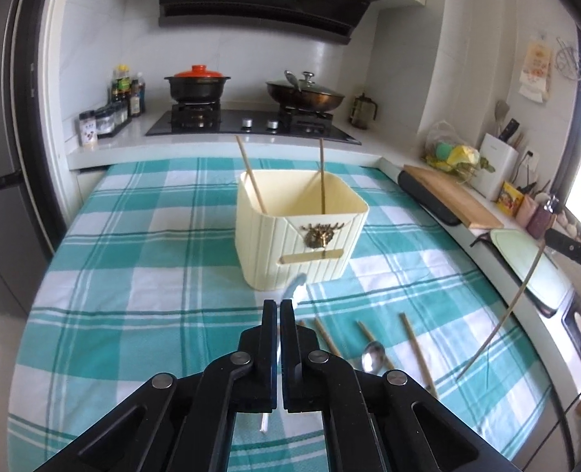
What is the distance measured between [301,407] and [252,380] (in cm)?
1.7

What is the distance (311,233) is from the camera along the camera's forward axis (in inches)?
11.93

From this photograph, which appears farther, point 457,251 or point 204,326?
point 457,251

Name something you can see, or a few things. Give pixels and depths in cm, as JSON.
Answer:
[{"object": "cream ribbed utensil holder", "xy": [301, 241], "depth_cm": 30.7}, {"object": "wok", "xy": [303, 93], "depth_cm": 78.8}, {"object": "black pot", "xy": [197, 84], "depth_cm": 71.6}, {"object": "teal checked tablecloth", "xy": [134, 258], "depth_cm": 34.3}]

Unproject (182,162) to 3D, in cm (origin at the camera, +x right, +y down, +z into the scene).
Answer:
(-29.3, -20.3, 62.3)

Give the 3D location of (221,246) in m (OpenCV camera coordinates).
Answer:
(-0.114, 0.017, 0.404)

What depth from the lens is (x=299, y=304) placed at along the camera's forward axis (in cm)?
33.9

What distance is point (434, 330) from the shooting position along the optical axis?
0.333m

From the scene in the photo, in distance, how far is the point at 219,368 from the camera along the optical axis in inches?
2.57

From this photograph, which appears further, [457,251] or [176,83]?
[176,83]

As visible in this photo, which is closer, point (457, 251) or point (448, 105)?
point (457, 251)

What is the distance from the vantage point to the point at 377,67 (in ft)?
3.441

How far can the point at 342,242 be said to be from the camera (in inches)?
13.22

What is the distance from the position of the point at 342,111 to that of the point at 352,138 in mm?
456

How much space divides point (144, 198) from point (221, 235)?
0.221 m

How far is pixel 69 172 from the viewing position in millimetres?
520

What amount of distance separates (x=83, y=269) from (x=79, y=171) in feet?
1.589

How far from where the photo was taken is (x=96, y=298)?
0.880 ft
